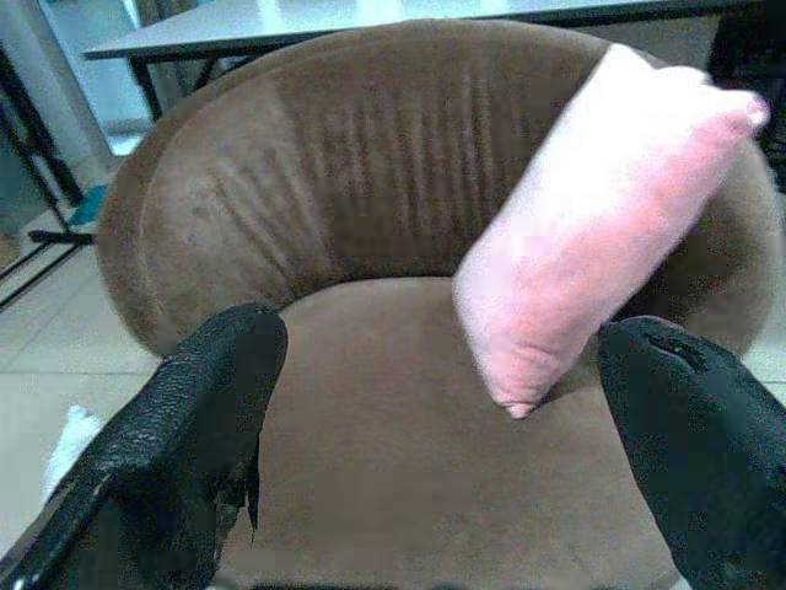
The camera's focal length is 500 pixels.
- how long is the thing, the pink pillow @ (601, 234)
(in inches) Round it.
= 15
